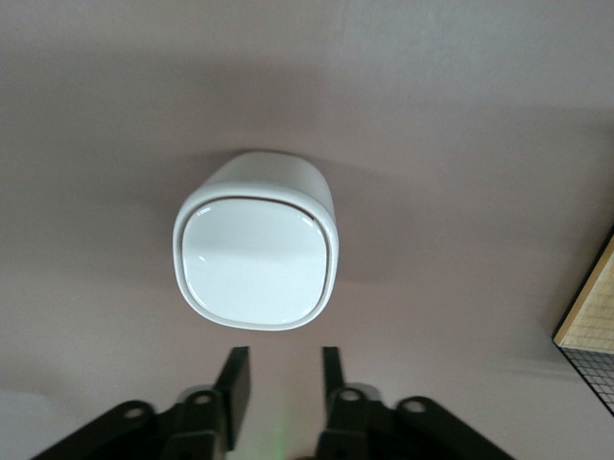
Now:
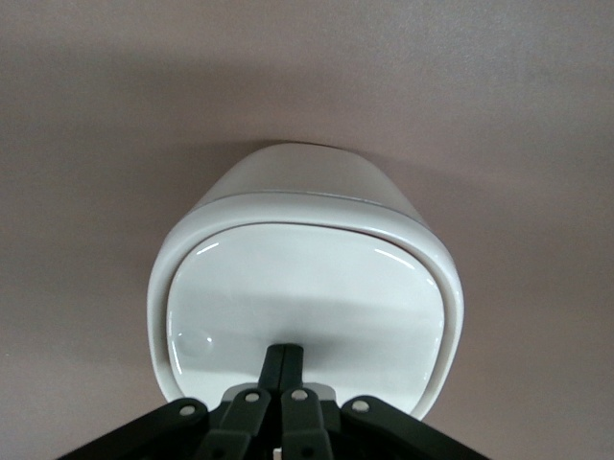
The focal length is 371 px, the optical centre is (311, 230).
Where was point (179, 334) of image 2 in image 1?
[188, 258]
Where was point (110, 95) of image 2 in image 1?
[144, 122]
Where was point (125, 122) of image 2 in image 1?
[153, 139]
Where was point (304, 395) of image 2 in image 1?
on the gripper
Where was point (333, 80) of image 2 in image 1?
[284, 111]
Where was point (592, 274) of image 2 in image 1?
[472, 238]
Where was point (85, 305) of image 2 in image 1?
[125, 262]
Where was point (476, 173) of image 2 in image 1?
[382, 169]
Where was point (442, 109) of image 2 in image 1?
[355, 128]
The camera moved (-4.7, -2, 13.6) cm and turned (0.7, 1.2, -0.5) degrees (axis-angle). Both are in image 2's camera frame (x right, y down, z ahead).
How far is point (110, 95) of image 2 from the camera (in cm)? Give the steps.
In image 1: (144, 122)
Lens distortion: small
Corrected for the turn = (144, 122) rotated by (-0.7, -1.2, 0.5) degrees = (136, 124)
Disparity in y = 124 - 95 = 29 px
Pixels from centre = 124 - 230 = -106 px
Depth = (focal length * move down - pixels from centre * move ahead) / disparity = (371 * (-2) - (-106) * 13.6) / 29 = (-742 - (-1441.6)) / 29 = 699.6 / 29 = 24.1 cm
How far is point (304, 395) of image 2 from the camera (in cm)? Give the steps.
In image 1: it moves with the camera, so can't triangulate
Depth by eye ≈ 10.8 cm
